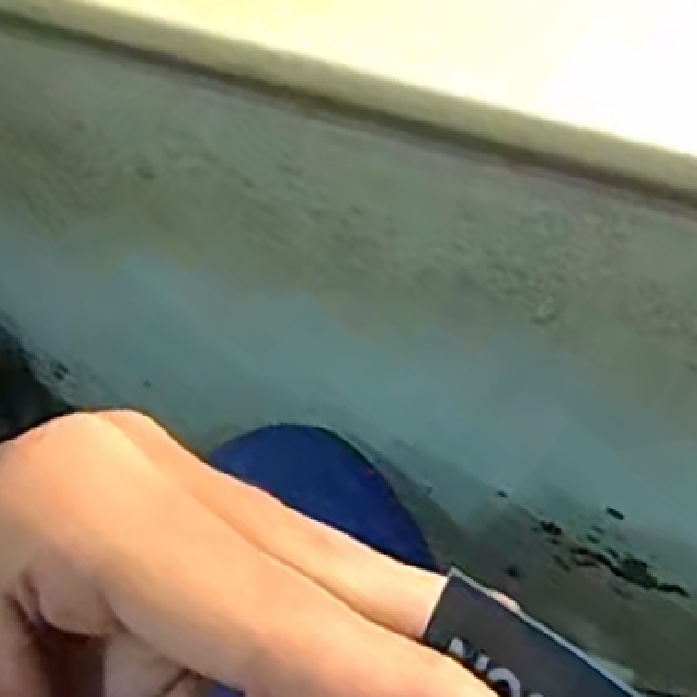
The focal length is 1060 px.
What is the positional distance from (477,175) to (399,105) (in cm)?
4.9

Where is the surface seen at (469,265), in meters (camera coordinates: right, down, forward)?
(0.058, -0.040, 0.501)

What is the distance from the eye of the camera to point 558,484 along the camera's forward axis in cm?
66.4

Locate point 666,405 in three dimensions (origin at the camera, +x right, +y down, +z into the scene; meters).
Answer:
(0.161, 0.029, 0.525)

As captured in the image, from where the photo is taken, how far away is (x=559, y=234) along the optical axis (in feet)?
1.473

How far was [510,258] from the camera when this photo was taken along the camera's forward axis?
1.572 ft

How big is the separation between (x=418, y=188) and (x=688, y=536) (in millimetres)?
310

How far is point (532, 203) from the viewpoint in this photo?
439 mm

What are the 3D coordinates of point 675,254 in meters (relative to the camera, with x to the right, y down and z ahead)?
(0.136, -0.039, 0.425)

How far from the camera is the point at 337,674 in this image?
147 millimetres

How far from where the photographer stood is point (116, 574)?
0.155m

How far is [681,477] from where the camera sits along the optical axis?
0.591 meters

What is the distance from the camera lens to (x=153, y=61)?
466 mm

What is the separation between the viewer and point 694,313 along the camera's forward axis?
0.452 m
